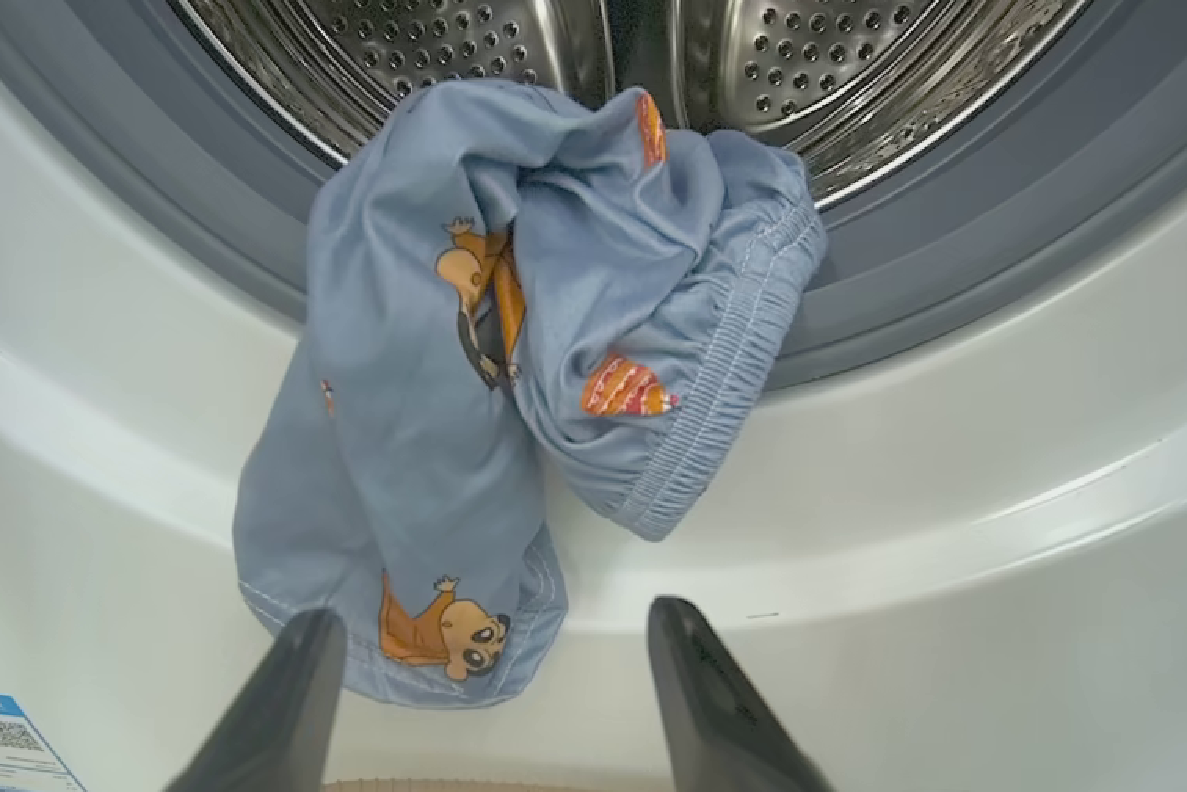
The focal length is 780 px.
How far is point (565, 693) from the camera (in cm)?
29.1
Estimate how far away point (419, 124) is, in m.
0.166
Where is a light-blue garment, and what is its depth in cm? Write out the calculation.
Position in the image: (662, 220)
Endpoints: (309, 301), (705, 483)
Size in pixels = √((705 − 309)² + (483 − 301)²) = 436 px
True size ≈ 10.2 cm
Distance = focal length × true size ÷ size in pixels = 780 × 10.2 ÷ 436 = 18.2 cm
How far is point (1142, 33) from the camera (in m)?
0.165
